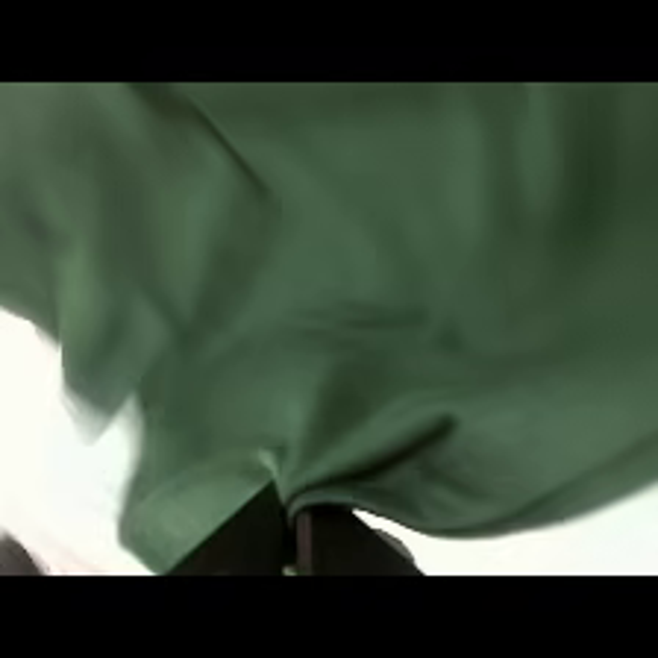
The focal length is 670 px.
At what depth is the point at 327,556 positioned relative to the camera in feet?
0.465

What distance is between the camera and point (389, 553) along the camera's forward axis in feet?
0.466

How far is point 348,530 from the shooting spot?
0.504 feet

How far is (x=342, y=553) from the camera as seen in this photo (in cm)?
14.2
